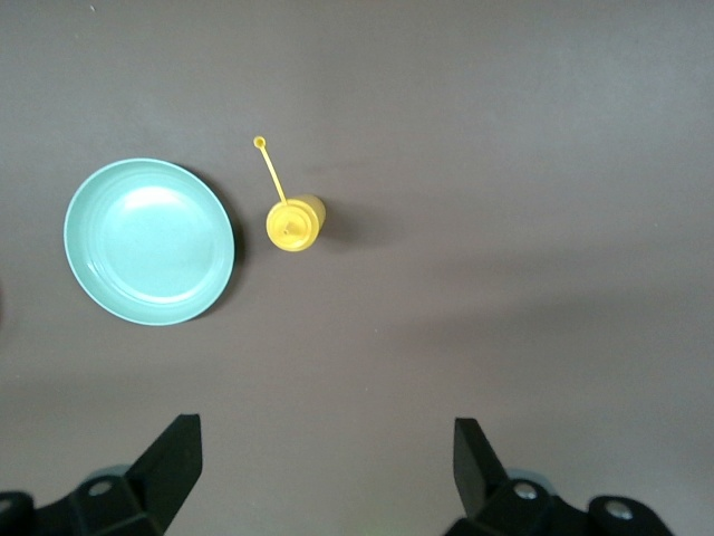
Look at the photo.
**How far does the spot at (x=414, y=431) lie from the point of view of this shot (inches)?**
23.3

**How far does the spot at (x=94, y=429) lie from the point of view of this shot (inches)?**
22.8

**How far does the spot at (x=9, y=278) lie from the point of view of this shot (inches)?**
21.1

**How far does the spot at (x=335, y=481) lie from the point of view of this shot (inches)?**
23.8

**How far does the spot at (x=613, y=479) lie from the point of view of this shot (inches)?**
24.3

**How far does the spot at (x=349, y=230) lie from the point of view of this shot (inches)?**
21.0

